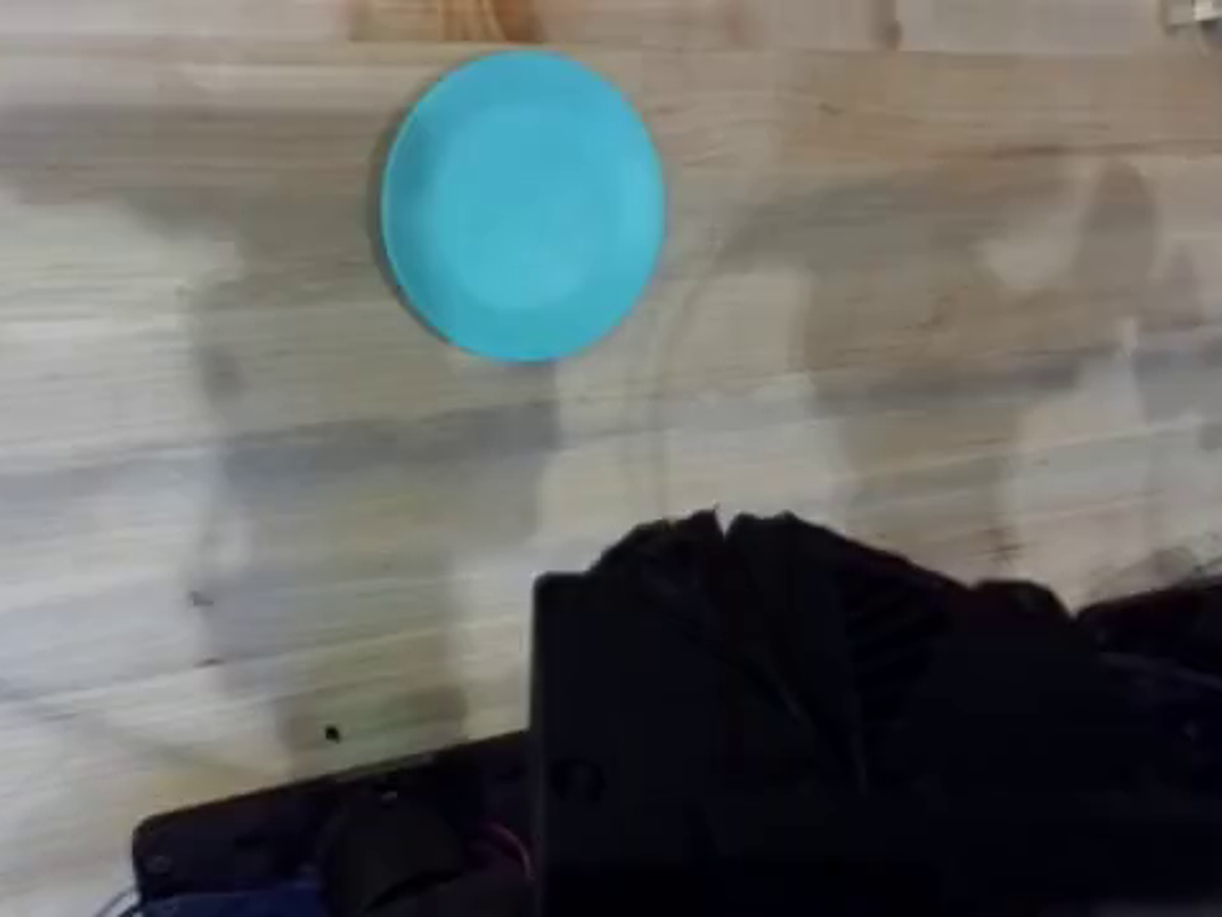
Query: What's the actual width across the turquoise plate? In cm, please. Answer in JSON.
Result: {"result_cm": 11.5}
